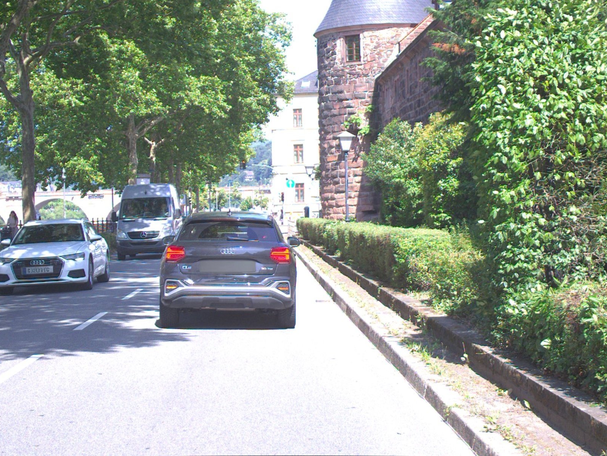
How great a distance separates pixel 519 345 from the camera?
10.5 metres

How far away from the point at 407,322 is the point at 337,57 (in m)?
60.8

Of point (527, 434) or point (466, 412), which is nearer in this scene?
point (527, 434)

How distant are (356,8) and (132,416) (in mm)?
66496

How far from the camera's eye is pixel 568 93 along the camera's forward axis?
10460 millimetres

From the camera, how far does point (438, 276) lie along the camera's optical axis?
17.9 meters

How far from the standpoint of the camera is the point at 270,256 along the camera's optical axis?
634 inches

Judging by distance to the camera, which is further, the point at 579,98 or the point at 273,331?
the point at 273,331

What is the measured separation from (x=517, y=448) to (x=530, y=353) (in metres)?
2.33

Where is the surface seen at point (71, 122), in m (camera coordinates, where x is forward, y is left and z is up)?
(74.30, 13.32, 5.99)

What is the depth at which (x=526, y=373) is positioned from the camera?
9.31 m

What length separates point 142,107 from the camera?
6888cm

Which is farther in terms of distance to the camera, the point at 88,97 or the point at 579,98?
the point at 88,97

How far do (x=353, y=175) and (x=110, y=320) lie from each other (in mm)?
57161

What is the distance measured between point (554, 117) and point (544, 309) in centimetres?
174

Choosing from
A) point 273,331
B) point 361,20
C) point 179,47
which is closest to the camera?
point 273,331

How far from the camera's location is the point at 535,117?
1043cm

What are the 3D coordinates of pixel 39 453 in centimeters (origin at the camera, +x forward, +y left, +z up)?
(807, 164, -139)

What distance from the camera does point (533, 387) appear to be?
9.05 m

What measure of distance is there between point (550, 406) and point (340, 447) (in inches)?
55.7

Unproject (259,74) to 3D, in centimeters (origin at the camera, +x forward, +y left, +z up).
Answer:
(7455, 252, 872)

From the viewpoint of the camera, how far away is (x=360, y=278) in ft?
83.1

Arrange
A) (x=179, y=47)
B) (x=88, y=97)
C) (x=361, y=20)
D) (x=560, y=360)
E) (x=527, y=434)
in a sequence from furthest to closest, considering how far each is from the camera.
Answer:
(x=361, y=20)
(x=88, y=97)
(x=179, y=47)
(x=560, y=360)
(x=527, y=434)
